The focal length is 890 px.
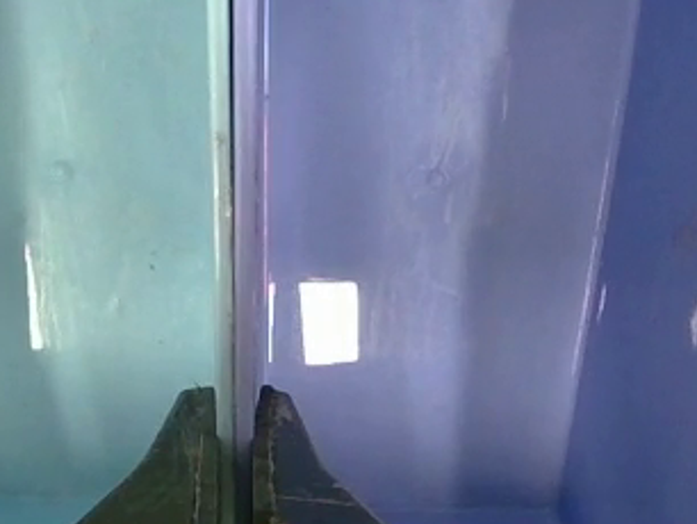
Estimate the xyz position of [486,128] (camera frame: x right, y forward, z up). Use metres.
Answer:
(0.026, 0.177, 0.025)

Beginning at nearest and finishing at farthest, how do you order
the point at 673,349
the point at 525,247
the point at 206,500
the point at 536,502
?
the point at 206,500 < the point at 673,349 < the point at 525,247 < the point at 536,502

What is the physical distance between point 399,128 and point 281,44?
0.092 ft

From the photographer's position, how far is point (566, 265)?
18.8 cm

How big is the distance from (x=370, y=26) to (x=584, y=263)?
0.065 m

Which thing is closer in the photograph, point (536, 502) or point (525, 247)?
point (525, 247)

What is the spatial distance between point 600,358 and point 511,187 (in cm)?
4.0

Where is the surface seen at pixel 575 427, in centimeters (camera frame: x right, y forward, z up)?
(4.9, 19.9, -3.6)

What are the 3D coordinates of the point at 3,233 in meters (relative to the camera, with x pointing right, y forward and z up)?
(-0.072, 0.178, 0.006)

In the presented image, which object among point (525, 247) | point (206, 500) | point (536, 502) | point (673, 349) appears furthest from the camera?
point (536, 502)

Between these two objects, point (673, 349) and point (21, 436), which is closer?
point (673, 349)

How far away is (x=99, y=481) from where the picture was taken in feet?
0.650

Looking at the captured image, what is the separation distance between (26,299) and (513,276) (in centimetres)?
10.2

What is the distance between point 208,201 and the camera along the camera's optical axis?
0.178m

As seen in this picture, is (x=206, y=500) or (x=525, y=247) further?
(x=525, y=247)

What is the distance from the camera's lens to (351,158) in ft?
0.582

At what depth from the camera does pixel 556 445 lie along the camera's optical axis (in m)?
0.202

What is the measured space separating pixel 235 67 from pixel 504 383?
116mm

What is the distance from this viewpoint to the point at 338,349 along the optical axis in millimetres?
191

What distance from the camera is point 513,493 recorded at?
0.675ft

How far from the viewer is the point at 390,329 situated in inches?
7.48

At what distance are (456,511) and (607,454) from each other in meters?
0.038

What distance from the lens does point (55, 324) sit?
18.5 cm
